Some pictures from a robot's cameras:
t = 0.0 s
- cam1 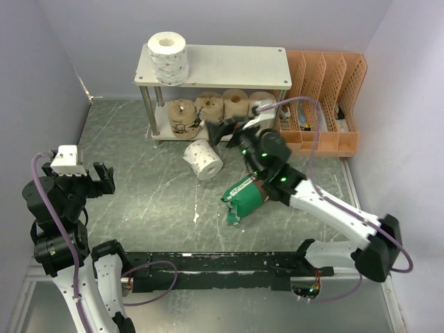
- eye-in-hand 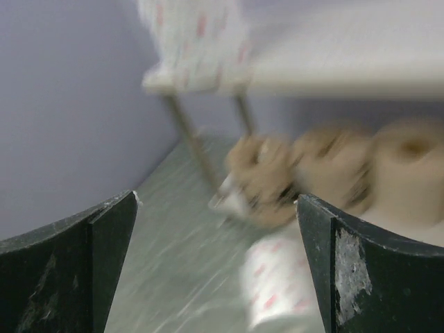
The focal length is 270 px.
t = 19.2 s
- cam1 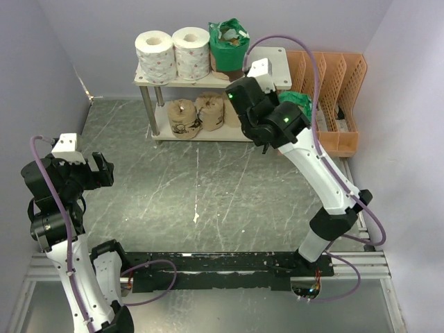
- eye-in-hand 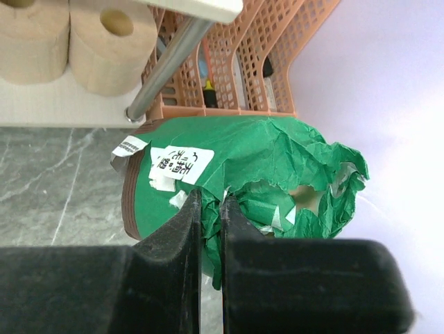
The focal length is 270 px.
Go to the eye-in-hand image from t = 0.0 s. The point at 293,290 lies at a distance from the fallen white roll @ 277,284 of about 21 mm.
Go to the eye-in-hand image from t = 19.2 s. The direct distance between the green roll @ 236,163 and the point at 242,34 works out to 464 mm.
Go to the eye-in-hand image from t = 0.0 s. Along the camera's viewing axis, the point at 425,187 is 344 mm out.
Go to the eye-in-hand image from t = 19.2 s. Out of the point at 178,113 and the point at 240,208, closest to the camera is the point at 240,208.
